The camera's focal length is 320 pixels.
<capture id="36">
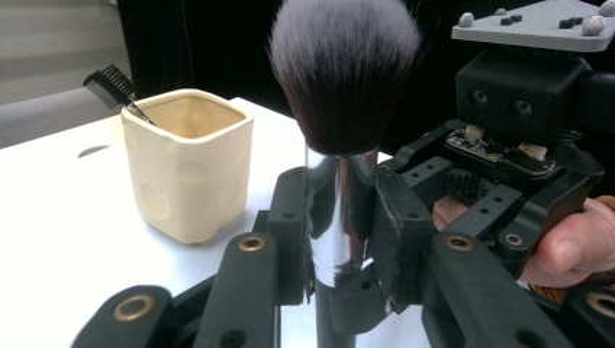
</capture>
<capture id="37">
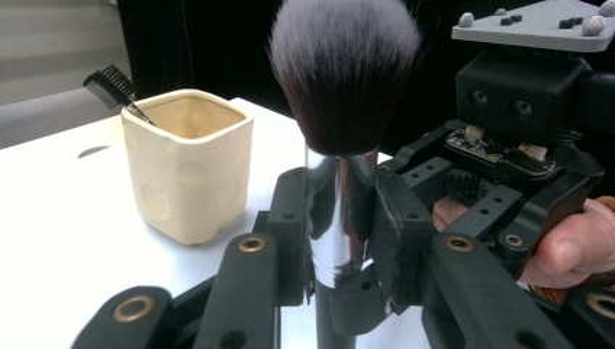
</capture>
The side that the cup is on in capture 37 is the left.
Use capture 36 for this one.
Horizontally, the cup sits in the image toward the left.
